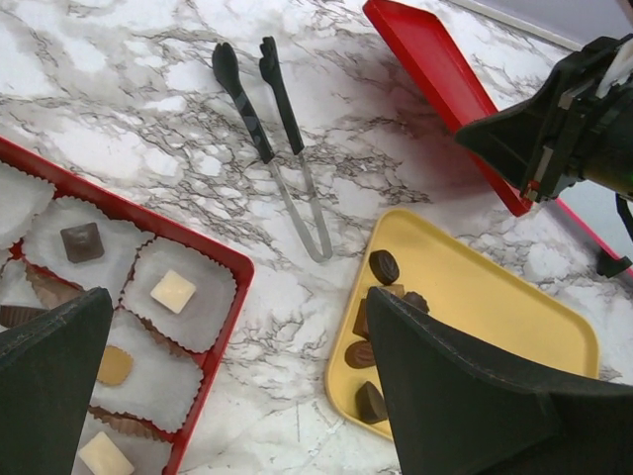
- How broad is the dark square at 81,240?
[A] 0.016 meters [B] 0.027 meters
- B
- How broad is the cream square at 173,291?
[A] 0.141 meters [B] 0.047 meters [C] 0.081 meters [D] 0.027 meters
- D
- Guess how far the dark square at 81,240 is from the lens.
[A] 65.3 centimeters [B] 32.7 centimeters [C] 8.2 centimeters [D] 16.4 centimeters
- B
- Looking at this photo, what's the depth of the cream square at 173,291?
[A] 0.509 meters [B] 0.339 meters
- B
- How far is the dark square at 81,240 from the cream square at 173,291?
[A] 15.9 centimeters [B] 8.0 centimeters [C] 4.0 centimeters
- B
